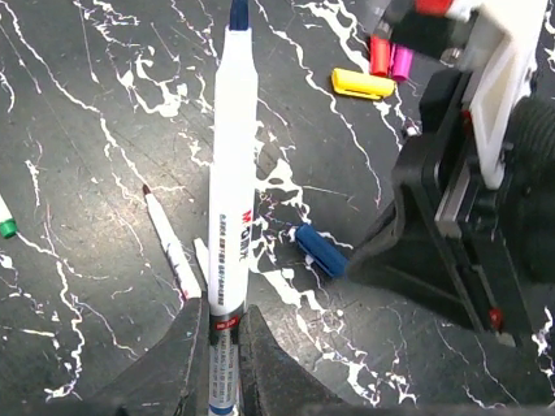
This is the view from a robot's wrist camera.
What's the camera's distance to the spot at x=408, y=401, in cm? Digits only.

34

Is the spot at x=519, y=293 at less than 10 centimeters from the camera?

no

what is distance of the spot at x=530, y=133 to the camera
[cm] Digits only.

18

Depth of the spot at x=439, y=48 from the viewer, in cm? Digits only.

15

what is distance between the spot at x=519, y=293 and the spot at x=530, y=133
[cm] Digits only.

5

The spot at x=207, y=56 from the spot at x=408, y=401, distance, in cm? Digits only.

26

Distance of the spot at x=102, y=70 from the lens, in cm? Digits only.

31

